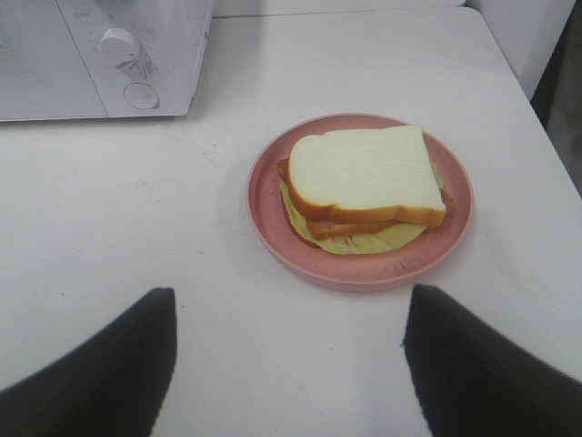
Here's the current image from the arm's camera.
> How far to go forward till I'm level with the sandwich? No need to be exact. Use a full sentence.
Projected onto the approach axis, the distance from the fingertips to the sandwich comes to 10 inches.
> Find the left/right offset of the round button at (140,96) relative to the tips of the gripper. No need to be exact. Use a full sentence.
The side offset from the fingertips to the round button at (140,96) works out to 6 inches to the left.
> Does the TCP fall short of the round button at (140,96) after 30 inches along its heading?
Nope.
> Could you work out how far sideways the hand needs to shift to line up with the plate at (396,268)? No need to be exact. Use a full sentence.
The lateral move that lines the hand up with the plate is 4 inches to the right.
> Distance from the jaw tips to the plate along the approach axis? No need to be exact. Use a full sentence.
The forward offset of the plate from the gripper's fingertips along the approach axis is 10 inches.
